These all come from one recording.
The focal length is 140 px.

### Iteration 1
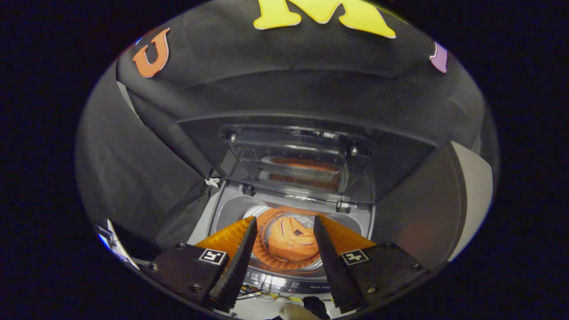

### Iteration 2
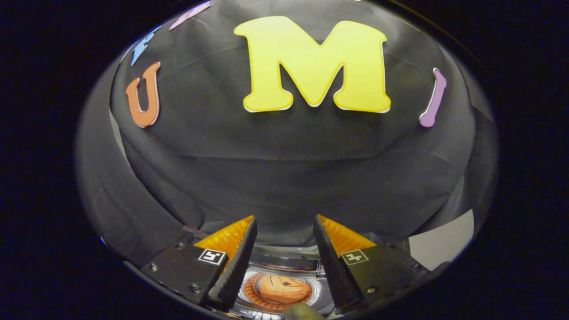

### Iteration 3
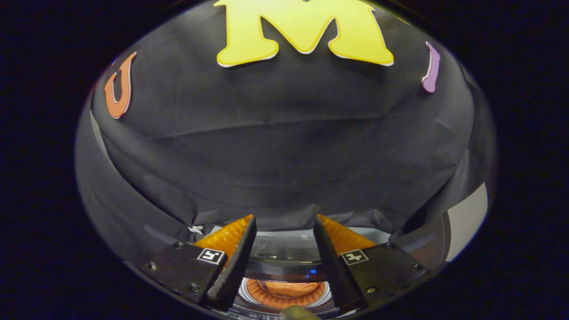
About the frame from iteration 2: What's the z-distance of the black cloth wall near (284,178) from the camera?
The camera depth at the black cloth wall near (284,178) is 50.0 cm.
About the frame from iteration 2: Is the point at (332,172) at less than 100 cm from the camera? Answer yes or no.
Yes.
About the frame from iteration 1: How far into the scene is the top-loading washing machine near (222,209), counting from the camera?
The top-loading washing machine near (222,209) has a depth from the camera of 30.1 cm.
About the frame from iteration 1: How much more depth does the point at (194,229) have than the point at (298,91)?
Subtracting the depth of the point at (298,91) from that of the point at (194,229) gives 52.1 cm.
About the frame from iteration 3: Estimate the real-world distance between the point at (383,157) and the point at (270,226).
The straight-line distance between the point at (383,157) and the point at (270,226) is 72.6 cm.
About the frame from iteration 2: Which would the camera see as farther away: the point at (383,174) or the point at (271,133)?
Between the point at (271,133) and the point at (383,174), the one that lies farther from the camera is the point at (383,174).
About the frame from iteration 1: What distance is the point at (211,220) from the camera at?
The camera depth at the point at (211,220) is 28.6 cm.
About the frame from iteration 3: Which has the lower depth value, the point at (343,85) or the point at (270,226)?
Looking at the point at (343,85) and the point at (270,226), the camera sits closer to the point at (343,85).
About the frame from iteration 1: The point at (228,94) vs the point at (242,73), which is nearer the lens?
When the point at (228,94) and the point at (242,73) are compared by distance to the camera, the closer is the point at (242,73).
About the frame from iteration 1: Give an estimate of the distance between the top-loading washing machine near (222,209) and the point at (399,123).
The top-loading washing machine near (222,209) and the point at (399,123) are 72.3 cm apart.
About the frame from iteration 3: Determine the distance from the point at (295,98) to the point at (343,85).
Measured in 3D, the distance from the point at (295,98) to the point at (343,85) is 11.5 cm.
